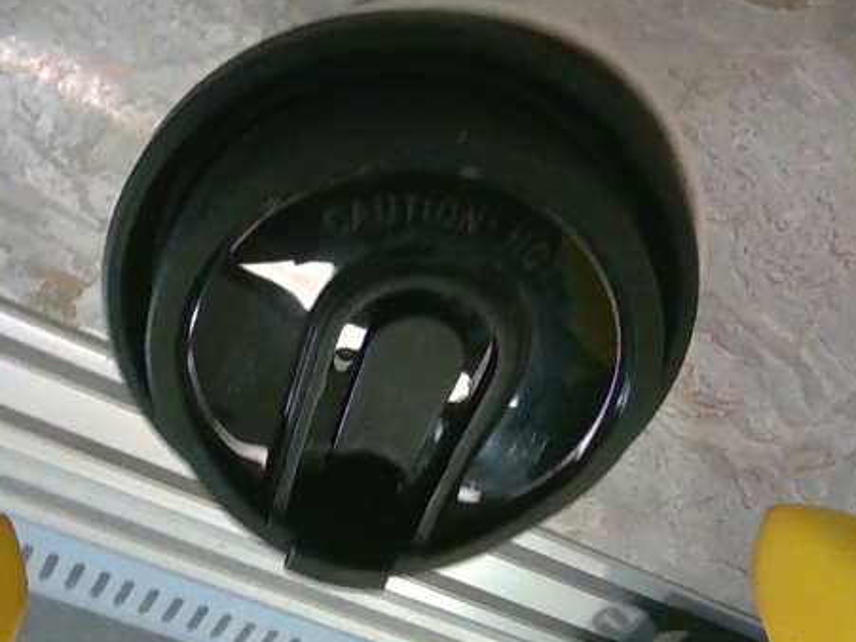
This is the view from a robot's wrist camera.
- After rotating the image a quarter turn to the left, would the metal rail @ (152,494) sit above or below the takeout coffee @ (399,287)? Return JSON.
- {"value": "below"}
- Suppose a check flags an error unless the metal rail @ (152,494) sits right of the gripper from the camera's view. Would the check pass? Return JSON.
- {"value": "no"}
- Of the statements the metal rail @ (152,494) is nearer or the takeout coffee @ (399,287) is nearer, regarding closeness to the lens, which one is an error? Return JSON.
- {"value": "the metal rail is nearer"}
